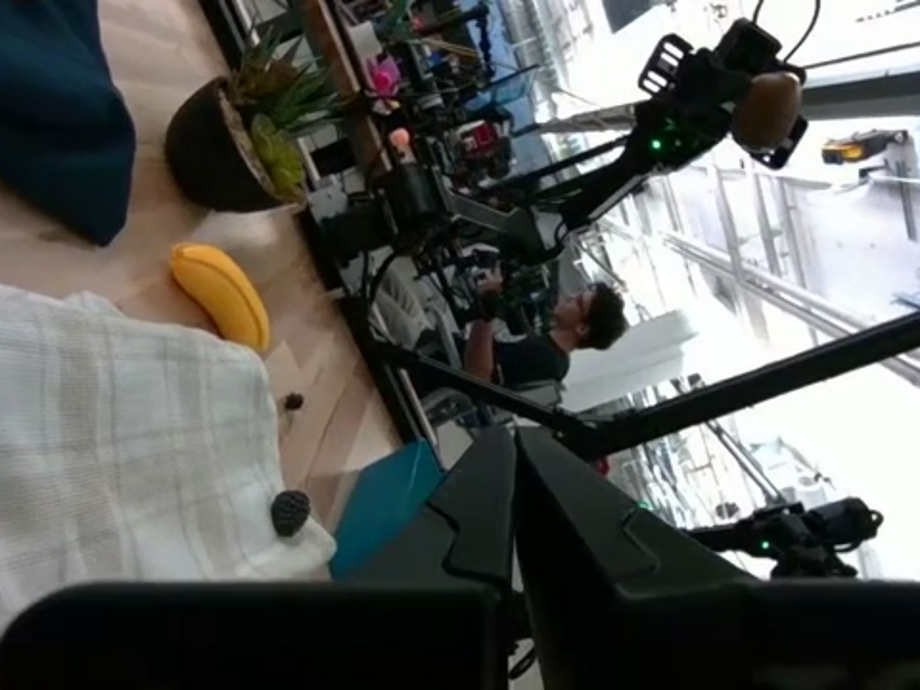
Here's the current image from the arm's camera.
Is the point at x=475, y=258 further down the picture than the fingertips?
No.
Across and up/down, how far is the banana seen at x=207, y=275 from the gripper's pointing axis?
It's 182mm to the left and 37mm down in the gripper's frame.
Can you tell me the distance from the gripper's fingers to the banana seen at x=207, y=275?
That's about 357mm.
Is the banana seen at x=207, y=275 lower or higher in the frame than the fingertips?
In the frame, the banana seen at x=207, y=275 appears higher than the fingertips.
